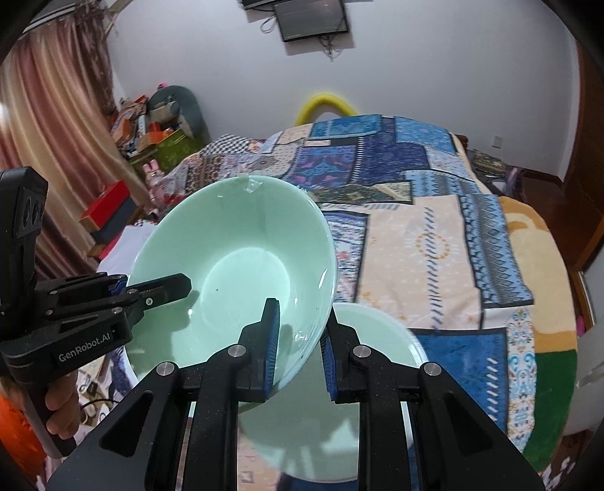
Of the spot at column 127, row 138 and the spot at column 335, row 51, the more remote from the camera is the spot at column 127, row 138.
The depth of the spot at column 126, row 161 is 132 cm.
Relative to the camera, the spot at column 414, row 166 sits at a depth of 49 cm.
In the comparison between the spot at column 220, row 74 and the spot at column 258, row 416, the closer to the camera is the spot at column 258, row 416.
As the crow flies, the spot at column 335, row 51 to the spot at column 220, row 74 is 78 cm.
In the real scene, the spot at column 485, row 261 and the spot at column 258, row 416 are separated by 37 cm, point to point.
